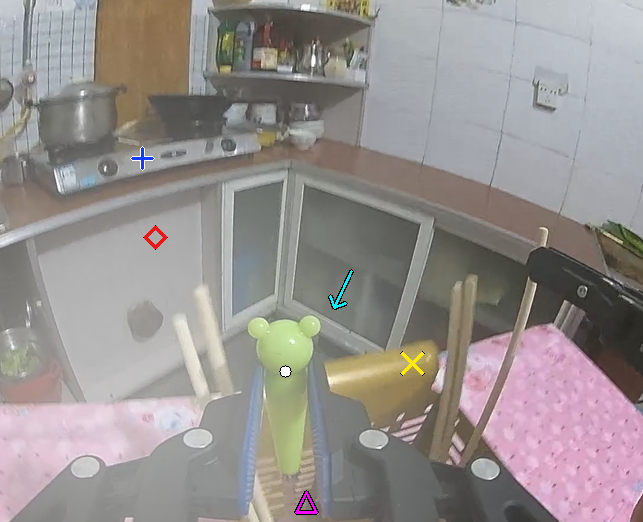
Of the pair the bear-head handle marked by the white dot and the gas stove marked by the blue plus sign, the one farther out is the gas stove.
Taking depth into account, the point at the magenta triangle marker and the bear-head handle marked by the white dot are 7 inches apart.
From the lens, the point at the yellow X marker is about 8 inches away.
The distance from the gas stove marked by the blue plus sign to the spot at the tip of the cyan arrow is 35 inches.
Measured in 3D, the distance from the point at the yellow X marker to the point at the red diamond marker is 39 inches.
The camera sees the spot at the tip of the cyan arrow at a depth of 57 inches.
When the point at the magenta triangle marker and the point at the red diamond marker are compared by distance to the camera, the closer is the point at the magenta triangle marker.
